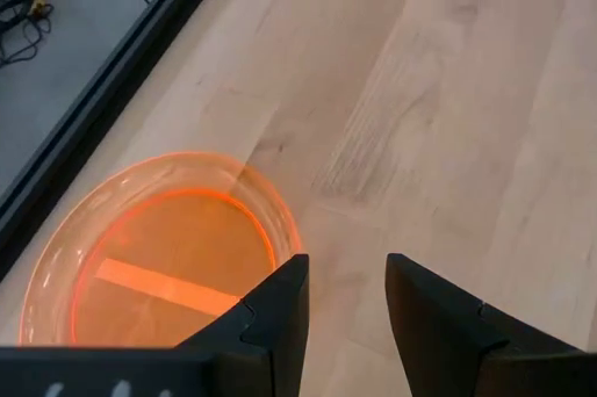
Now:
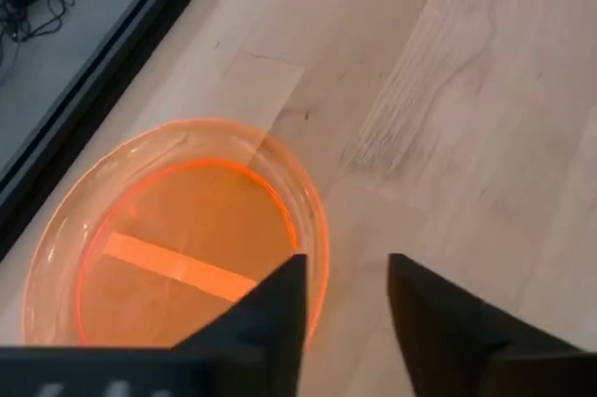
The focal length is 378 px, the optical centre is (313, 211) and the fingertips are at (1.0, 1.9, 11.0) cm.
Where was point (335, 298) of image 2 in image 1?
[313, 309]
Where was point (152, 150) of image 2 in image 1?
[141, 181]
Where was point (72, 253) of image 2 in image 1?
[67, 278]
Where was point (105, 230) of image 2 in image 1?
[97, 256]
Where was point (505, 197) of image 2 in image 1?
[455, 214]
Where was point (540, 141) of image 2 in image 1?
[482, 166]
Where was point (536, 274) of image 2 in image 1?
[481, 280]
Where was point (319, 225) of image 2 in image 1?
[294, 246]
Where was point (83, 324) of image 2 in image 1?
[78, 341]
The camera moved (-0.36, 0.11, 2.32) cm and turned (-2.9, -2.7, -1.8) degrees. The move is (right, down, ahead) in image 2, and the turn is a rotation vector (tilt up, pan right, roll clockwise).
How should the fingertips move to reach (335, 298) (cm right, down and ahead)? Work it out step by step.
Match in image 1: (313, 309)
Lens distortion: small
Corrected for the turn = (313, 309) rotated by (2.9, 2.7, 1.8) degrees = (328, 289)
Parallax in y = 289 − 298 = -9 px, too small to triangulate
Depth by eye ≈ 16.6 cm
Right of the camera = (x − centre x) × depth / focal length = (335 − 313) × 16.6 / 378 = 1.0 cm
Down from the camera = (y − centre y) × depth / focal length = (298 − 211) × 16.6 / 378 = 3.8 cm
Offset = (right, down, depth) − fingertips = (1.0, 3.8, 16.6) − (1.0, 1.9, 11.0) = (0.0, 1.9, 5.6) cm
Between the fingers? no
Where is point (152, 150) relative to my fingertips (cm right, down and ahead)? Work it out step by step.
Match in image 1: (141, 181)
Lens distortion: small
Corrected for the turn = (141, 181) rotated by (2.9, 2.7, 1.8) degrees = (162, 157)
Parallax in x = 162 − 152 = 10 px
Pixels from centre = 162 − 313 = -151 px
Depth = (focal length × move right − pixels from centre × move ahead) / parallax = (378 × (-0.36) − (-151) × 2.32) / 10 = (-136.08 − (-350.32)) / 10 = 214.24 / 10 = 21.4 cm
Right of the camera = (x − centre x) × depth / focal length = (152 − 313) × 21.4 / 378 = -9.1 cm
Down from the camera = (y − centre y) × depth / focal length = (150 − 211) × 21.4 / 378 = -3.5 cm
Offset = (right, down, depth) − fingertips = (-9.1, -3.5, 21.4) − (1.0, 1.9, 11.0) = (-10.1, -5.4, 10.4) cm
Between the fingers? no
